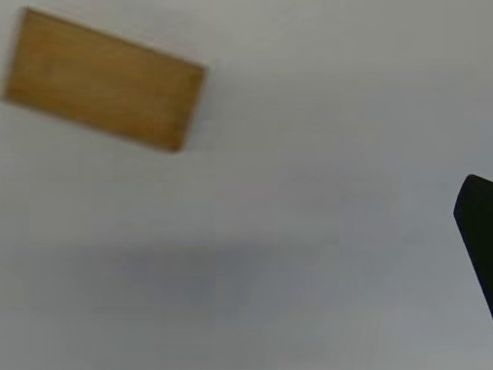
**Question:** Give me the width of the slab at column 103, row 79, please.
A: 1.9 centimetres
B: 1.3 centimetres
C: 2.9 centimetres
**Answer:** C: 2.9 centimetres

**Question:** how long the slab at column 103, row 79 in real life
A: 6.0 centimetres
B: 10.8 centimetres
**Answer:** A: 6.0 centimetres

